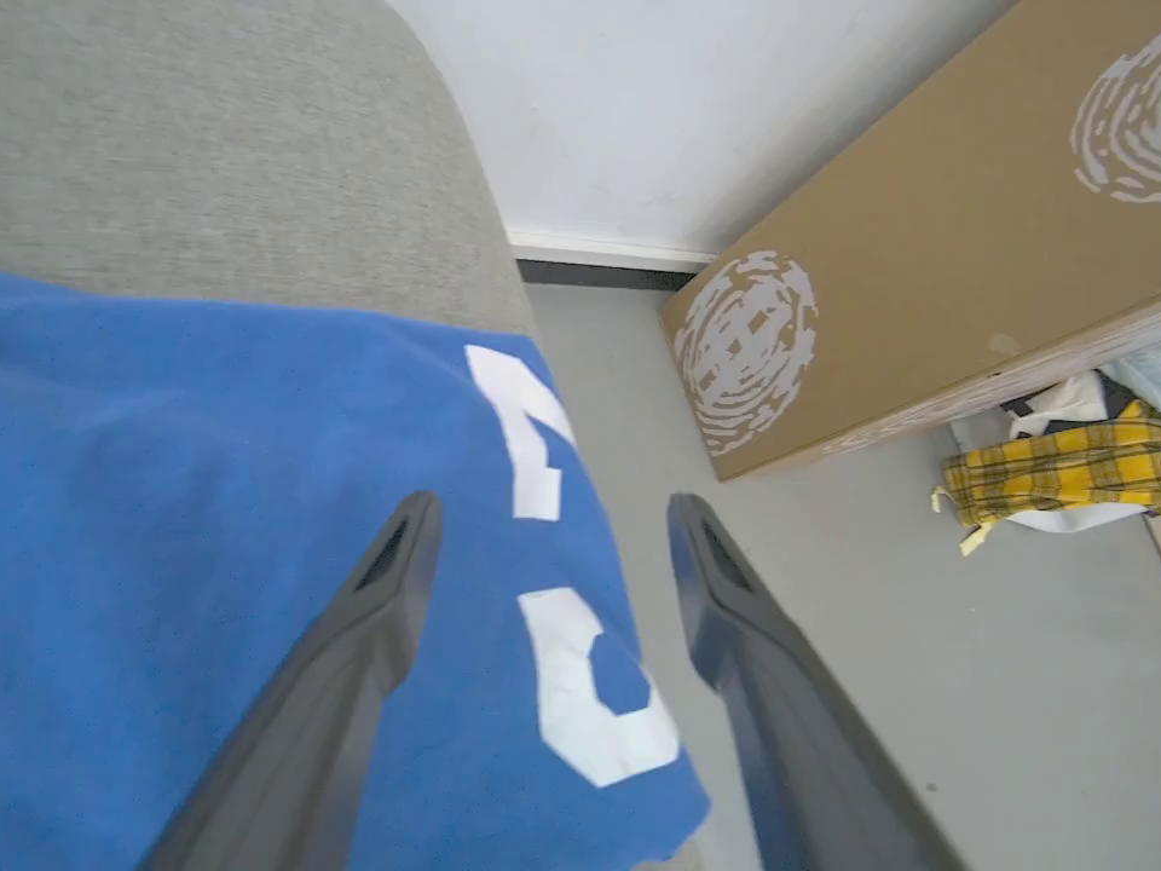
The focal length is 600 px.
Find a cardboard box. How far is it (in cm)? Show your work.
Pixel: (995, 230)
Opposite edges: (951, 59), (1072, 355)
Size in pixels = sqrt((1072 - 951)**2 + (355 - 59)**2) = 320 px
True size ~ 24.0 cm
Distance = focal length * true size / size in pixels = 600 * 24.0 / 320 = 45.0 cm
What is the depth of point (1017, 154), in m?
0.41
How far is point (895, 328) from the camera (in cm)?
51.2
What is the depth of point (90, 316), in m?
0.13
